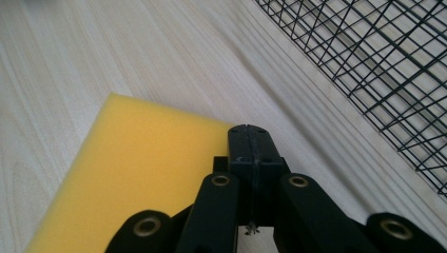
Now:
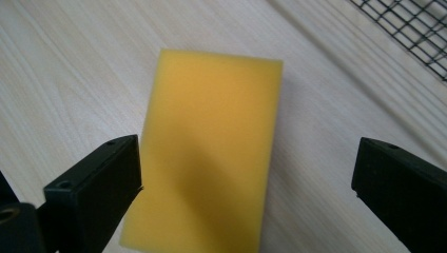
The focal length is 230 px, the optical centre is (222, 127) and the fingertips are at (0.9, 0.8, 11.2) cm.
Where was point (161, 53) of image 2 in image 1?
[109, 96]
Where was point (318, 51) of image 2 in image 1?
[286, 117]
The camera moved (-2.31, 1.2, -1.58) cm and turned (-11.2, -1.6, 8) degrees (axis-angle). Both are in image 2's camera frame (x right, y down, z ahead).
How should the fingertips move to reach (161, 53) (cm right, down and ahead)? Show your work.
Same point in image 1: (109, 96)
Lens distortion: small
With the camera's turn undone = (109, 96) rotated by (11.2, 1.6, -8) degrees = (106, 66)
Parallax in x = 106 − 161 = -55 px
Pixels from centre = 106 − 222 = -116 px
Depth = (focal length × move right − pixels from centre × move ahead) / parallax = (230 × (-2.31) − (-116) × (-1.58)) / (-55) = (-531.3 − 183.28) / (-55) = -714.58 / (-55) = 13.0 cm
Right of the camera = (x − centre x) × depth / focal length = (161 − 222) × 13.0 / 230 = -3.4 cm
Down from the camera = (y − centre y) × depth / focal length = (53 − 127) × 13.0 / 230 = -4.2 cm
Offset = (right, down, depth) − fingertips = (-3.4, -4.2, 13.0) − (0.9, 0.8, 11.2) = (-4.3, -5.0, 1.8) cm
Between the fingers? no
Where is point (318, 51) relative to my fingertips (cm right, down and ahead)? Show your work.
Same point in image 1: (286, 117)
Lens distortion: small
With the camera's turn undone = (286, 117) rotated by (11.2, 1.6, -8) degrees = (290, 61)
Parallax in x = 290 − 318 = -28 px
Pixels from centre = 290 − 222 = 68 px
Depth = (focal length × move right − pixels from centre × move ahead) / parallax = (230 × (-2.31) − 68 × (-1.58)) / (-28) = (-531.3 − (-107.44)) / (-28) = -423.86 / (-28) = 15.1 cm
Right of the camera = (x − centre x) × depth / focal length = (318 − 222) × 15.1 / 230 = 6.3 cm
Down from the camera = (y − centre y) × depth / focal length = (51 − 127) × 15.1 / 230 = -5.0 cm
Offset = (right, down, depth) − fingertips = (6.3, -5.0, 15.1) − (0.9, 0.8, 11.2) = (5.4, -5.8, 3.9) cm
Between the fingers? no
